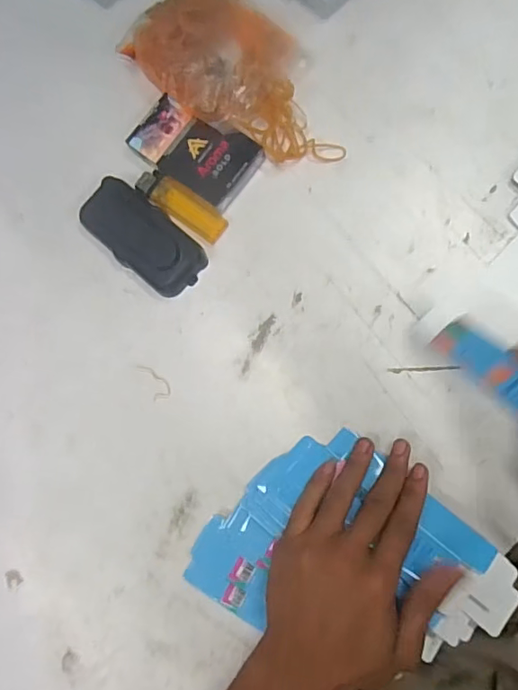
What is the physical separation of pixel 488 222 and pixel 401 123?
106 mm

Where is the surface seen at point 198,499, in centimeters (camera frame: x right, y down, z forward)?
(-4.6, 11.8, 39.4)

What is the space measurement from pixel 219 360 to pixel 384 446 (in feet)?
0.460

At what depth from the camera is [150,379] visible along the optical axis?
16.02 inches

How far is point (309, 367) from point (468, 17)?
1.025 ft

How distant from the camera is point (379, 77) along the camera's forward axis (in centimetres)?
42.0

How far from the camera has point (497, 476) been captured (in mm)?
369

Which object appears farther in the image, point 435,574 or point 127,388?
point 127,388

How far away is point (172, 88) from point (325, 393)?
267 mm

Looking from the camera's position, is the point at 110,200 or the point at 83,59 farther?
the point at 83,59

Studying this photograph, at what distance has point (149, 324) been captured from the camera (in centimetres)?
41.2

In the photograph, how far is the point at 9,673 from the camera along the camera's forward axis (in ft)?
1.285

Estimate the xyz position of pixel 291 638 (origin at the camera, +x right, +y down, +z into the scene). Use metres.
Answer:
(0.020, 0.182, 0.320)

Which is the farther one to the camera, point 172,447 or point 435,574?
point 172,447

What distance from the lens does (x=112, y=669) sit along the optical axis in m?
0.381

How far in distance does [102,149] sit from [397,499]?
362 millimetres

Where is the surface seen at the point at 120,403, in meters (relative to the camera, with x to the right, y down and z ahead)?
(-0.109, 0.046, 0.406)

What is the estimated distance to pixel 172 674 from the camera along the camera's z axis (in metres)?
0.378

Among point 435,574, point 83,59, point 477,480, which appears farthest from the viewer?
point 83,59

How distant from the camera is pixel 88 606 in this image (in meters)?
0.391

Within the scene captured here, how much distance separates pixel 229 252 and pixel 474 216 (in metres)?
0.191

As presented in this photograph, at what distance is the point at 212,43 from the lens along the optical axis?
1.355 ft

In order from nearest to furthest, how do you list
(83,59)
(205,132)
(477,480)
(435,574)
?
(435,574) → (477,480) → (205,132) → (83,59)
